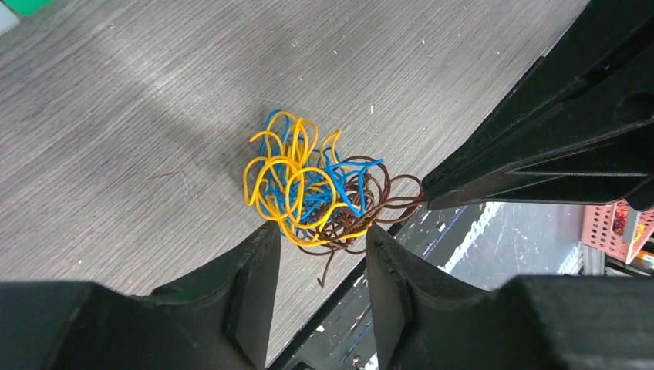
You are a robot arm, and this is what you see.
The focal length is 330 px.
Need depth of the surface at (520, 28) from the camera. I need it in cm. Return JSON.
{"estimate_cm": 36.5}
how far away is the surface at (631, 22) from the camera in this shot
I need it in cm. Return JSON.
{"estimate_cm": 9.4}
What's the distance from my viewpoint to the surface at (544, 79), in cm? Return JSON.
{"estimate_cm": 11.4}
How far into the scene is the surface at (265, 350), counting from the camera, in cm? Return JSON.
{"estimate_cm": 11.5}
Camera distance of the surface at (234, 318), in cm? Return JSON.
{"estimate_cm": 7.7}
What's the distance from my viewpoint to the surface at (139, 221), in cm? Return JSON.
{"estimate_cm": 19.9}
